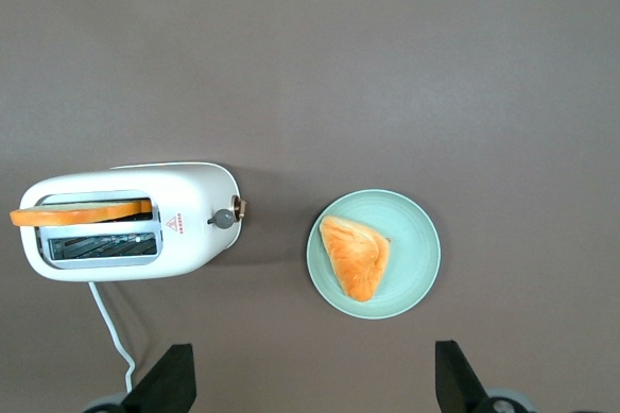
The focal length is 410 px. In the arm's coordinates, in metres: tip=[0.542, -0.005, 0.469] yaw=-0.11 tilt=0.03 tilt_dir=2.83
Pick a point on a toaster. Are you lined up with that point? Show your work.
Toaster: at (189, 218)
Spot straight below the gripper: (348, 197)
Gap right in the image ≈ -0.179 m
Gap up in the image ≈ -0.005 m
Image right, in the arm's axes = (cos(yaw), sin(yaw)) = (cos(-0.11), sin(-0.11)) = (0.994, -0.110)
Image up, in the arm's axes = (-sin(yaw), cos(yaw)) = (0.110, 0.994)
Move = gap right * image right + gap up * image up = -0.179 * (0.994, -0.110) + (-0.005) * (0.110, 0.994) = (-0.178, 0.015) m
Target = tip + move = (0.542, -0.005) + (-0.178, 0.015) = (0.364, 0.010) m
Length of the move = sqrt((-0.178)^2 + 0.015^2) = 0.179 m
Lined up (within 0.02 m)? 0.179 >= 0.02, so no
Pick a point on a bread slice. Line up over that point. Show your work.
Bread slice: at (357, 250)
Spot straight below the gripper: (348, 197)
Gap right in the image ≈ 0.012 m
Gap up in the image ≈ -0.072 m
Image right, in the arm's axes = (cos(yaw), sin(yaw)) = (cos(-0.11), sin(-0.11)) = (0.994, -0.110)
Image up, in the arm's axes = (-sin(yaw), cos(yaw)) = (0.110, 0.994)
Move = gap right * image right + gap up * image up = 0.012 * (0.994, -0.110) + (-0.072) * (0.110, 0.994) = (0.004, -0.073) m
Target = tip + move = (0.542, -0.005) + (0.004, -0.073) = (0.546, -0.078) m
Length of the move = sqrt(0.004^2 + (-0.073)^2) = 0.073 m
Already lined up (within 0.02 m)? 0.073 >= 0.02, so no
